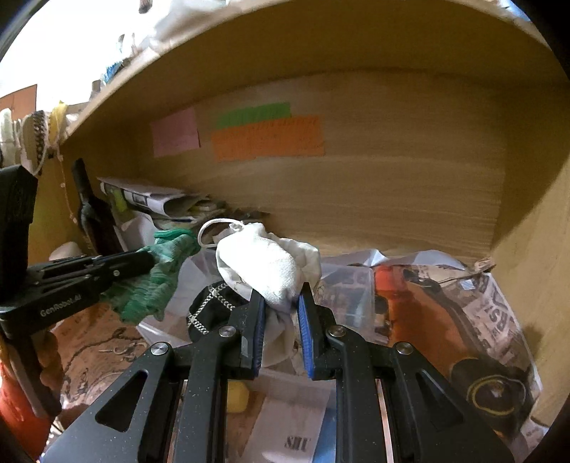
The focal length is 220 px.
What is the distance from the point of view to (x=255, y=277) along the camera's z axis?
117 millimetres

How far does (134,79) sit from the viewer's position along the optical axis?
0.137 meters

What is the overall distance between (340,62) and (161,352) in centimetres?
32.1

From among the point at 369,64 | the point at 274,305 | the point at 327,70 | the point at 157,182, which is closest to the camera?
the point at 274,305

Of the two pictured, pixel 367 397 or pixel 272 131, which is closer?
pixel 367 397

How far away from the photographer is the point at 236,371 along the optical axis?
6.2 cm

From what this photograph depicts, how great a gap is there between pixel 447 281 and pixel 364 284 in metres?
0.198

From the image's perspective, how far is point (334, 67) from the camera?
228mm

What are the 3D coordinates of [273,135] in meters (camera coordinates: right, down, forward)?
(-0.010, -0.162, 0.330)

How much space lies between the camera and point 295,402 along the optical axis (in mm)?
177

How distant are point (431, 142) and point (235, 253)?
0.307 m

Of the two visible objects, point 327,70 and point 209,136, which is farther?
point 209,136

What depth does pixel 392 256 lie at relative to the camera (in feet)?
1.136

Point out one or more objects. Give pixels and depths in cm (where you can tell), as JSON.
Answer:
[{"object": "white cloth pouch", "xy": [264, 264], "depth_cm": 11.9}, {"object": "metal chain", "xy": [214, 292]}]

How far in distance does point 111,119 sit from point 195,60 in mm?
252

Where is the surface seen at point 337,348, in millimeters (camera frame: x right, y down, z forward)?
(21, 41, 71)

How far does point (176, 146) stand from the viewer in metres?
0.403

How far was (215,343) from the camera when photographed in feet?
0.227
